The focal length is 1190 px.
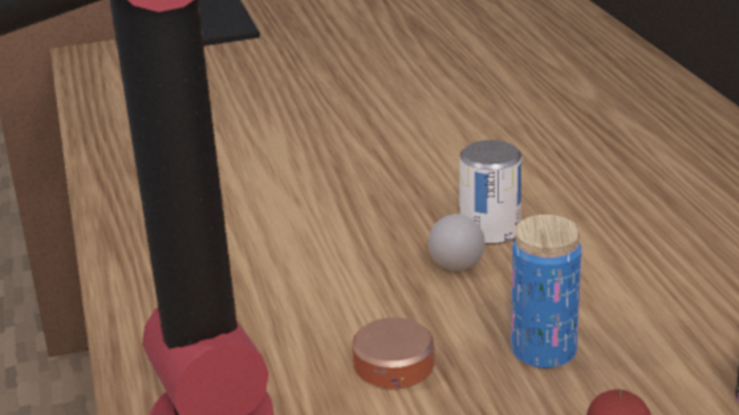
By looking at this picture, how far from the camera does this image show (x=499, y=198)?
4.692 ft

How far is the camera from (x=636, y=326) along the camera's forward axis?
130.8cm

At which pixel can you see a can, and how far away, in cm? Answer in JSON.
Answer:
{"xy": [491, 187], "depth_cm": 142.2}

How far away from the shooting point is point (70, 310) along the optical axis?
237.1 cm

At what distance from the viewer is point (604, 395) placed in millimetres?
1128

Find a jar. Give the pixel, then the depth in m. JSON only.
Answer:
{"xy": [545, 291], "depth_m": 1.196}

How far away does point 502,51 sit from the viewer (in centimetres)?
199.9

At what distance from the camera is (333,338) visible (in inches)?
51.52

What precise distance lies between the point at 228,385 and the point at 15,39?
1202mm

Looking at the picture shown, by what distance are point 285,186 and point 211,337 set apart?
1.845 feet

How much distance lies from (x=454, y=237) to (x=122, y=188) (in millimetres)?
510

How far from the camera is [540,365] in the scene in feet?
4.076

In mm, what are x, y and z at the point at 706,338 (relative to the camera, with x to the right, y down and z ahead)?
(355, 138, 1286)

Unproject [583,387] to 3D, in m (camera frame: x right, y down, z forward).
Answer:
(0.214, 0.181, 1.221)

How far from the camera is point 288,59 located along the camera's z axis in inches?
79.20
